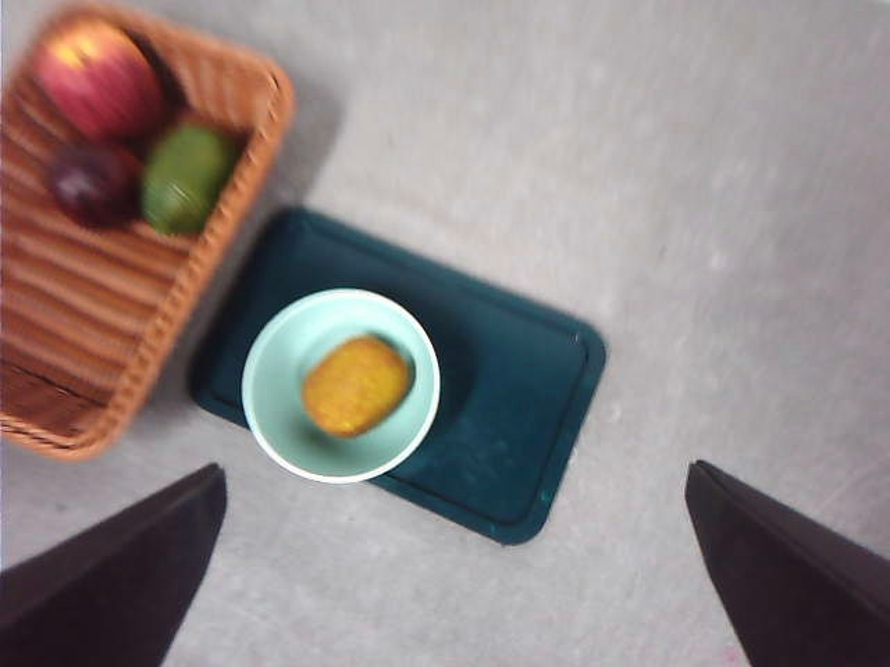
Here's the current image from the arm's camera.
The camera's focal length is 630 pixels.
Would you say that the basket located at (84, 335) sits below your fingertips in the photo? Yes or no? no
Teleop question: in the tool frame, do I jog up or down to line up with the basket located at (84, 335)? down
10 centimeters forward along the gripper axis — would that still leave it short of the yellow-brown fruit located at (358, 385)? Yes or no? yes
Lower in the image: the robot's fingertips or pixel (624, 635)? pixel (624, 635)
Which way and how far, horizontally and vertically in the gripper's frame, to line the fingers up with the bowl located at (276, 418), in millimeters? left: 115 millimeters, then down: 123 millimeters
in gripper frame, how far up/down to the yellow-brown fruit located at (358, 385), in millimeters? down: 104 millimeters
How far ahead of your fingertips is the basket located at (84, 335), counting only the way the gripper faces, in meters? 0.308 meters
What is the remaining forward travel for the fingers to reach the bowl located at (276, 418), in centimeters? 24.7 centimeters
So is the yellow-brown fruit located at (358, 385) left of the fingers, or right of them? left
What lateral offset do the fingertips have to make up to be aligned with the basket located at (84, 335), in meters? left: 0.262 meters
